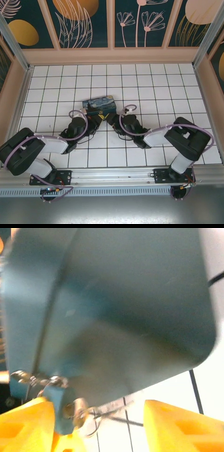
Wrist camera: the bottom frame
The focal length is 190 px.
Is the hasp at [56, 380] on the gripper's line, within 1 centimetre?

nope

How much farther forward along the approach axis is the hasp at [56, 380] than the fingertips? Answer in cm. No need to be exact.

That'd be 2 centimetres.

